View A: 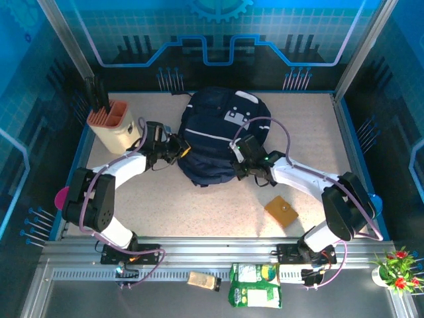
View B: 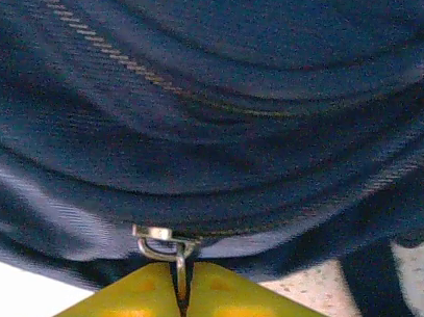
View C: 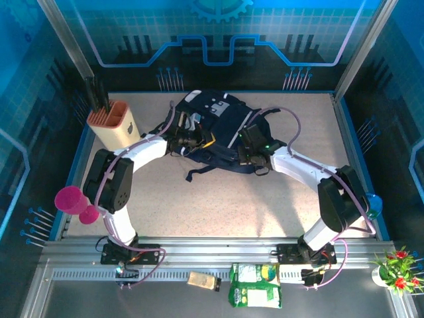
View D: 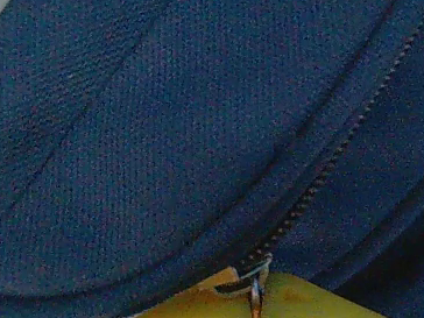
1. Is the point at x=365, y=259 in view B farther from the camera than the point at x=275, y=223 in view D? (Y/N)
Y.
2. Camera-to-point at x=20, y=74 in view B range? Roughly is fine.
0.07 metres.
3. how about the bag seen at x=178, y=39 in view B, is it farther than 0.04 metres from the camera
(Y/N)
Y.
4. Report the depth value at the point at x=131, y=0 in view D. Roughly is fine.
0.07 metres.
